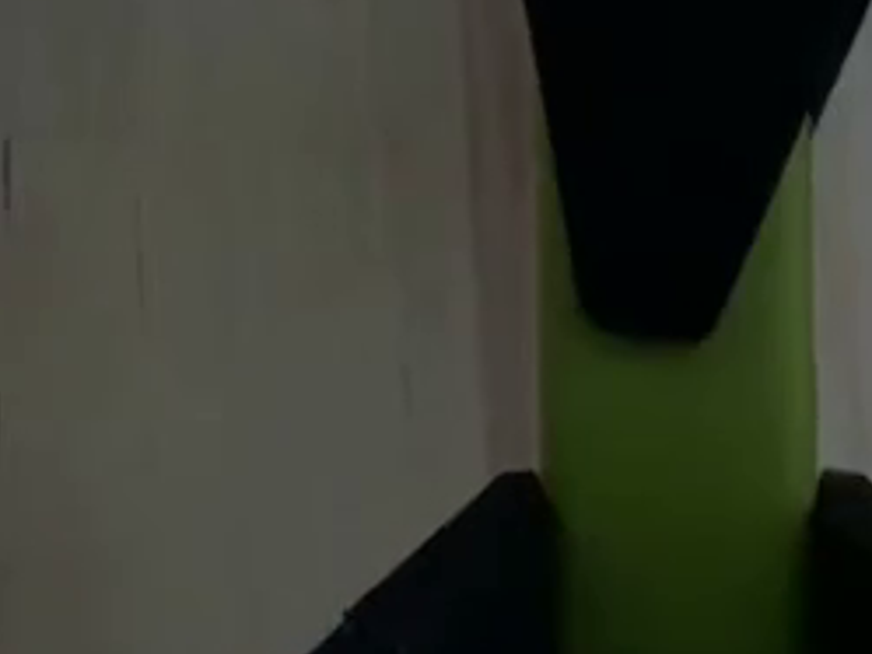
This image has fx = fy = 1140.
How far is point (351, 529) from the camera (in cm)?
22.4
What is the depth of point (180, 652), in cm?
20.5
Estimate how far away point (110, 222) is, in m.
0.210
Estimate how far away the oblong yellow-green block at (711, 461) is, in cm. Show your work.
Physical size ≈ 2.4 cm
Endpoints: (542, 466), (819, 459)
Size in the image = √((819 - 542)² + (466 - 459)²) = 277 px
Distance from the camera = focal length × physical size / size in the image = 1140 × 2.4 / 277 = 9.9 cm
